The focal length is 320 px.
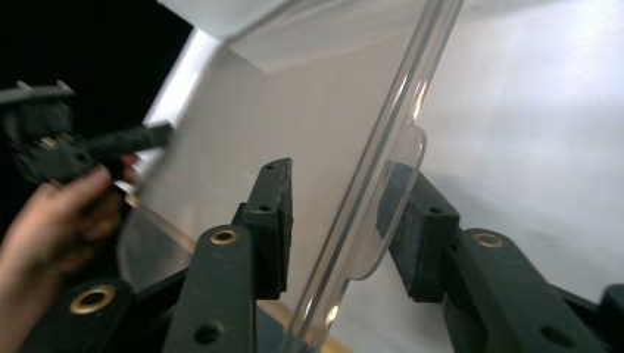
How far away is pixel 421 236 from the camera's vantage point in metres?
0.07

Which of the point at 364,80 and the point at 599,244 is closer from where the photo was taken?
the point at 599,244

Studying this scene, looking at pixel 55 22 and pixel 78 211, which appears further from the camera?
pixel 55 22

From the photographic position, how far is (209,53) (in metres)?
0.41

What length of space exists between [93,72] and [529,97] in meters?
0.77

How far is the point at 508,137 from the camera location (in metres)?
0.10

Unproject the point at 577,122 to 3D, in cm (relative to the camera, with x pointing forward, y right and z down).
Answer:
(8.9, 7.5, -1.5)

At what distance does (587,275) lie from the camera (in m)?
0.08

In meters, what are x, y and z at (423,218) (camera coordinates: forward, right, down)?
(0.070, 0.025, 0.009)

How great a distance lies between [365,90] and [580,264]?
117mm

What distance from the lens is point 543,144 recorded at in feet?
0.30

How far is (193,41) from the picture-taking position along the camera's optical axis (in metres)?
0.50

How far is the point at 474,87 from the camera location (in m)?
0.12

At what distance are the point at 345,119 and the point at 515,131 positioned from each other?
84 millimetres

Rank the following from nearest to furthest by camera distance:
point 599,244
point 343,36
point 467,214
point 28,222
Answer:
1. point 599,244
2. point 467,214
3. point 343,36
4. point 28,222

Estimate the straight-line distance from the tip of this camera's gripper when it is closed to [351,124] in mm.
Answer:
63

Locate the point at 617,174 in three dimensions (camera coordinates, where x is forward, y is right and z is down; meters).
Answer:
(0.079, 0.076, 0.000)

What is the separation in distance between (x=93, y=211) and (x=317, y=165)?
0.847 ft

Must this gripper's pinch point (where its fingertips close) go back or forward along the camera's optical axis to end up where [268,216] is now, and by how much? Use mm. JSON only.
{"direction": "back", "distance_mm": 38}

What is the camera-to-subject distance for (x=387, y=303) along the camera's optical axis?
0.11 m

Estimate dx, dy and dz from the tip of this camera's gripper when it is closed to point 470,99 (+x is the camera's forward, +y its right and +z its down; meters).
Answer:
(0.004, 0.049, -0.035)

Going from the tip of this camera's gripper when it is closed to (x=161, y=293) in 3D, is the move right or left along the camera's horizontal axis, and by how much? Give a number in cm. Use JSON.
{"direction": "left", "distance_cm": 4.0}

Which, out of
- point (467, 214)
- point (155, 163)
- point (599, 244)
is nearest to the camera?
point (599, 244)

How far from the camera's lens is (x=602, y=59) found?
9.1 centimetres

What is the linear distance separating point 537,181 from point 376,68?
0.10 m

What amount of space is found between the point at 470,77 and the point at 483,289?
0.09 m

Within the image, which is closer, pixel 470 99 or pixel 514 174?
pixel 514 174
